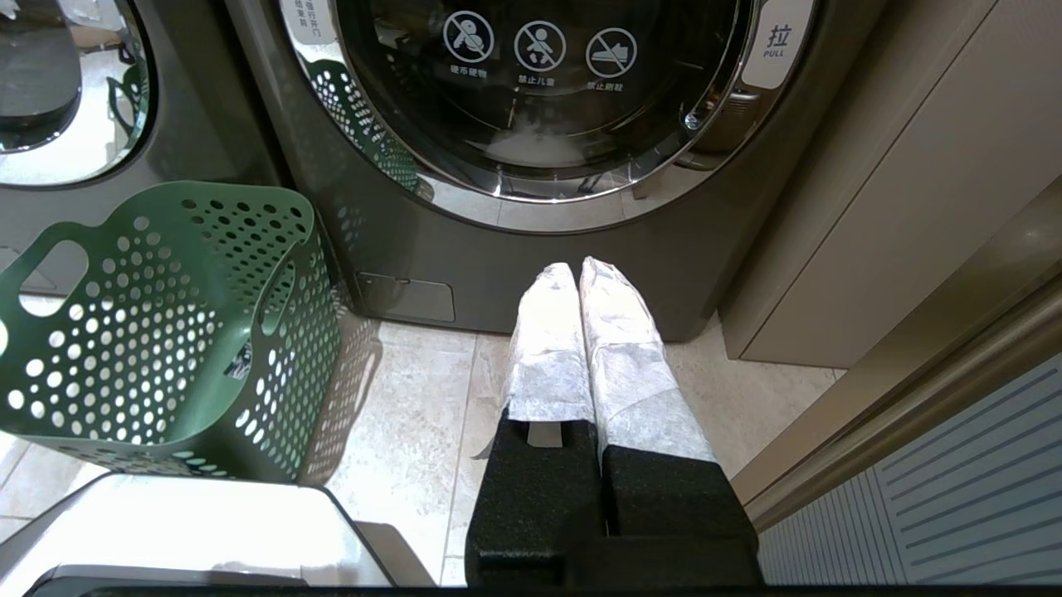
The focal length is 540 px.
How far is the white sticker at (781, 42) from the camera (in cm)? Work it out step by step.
True span ≈ 4.6 cm
Endpoints: (756, 35), (799, 48)
Apparent span = √((799 − 756)² + (48 − 35)²) = 45 px
Distance = focal length × true span ÷ apparent span = 540 × 4.6 ÷ 45 = 55.2 cm
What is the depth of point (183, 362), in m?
0.846
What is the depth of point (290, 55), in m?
0.584
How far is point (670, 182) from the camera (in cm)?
66.7
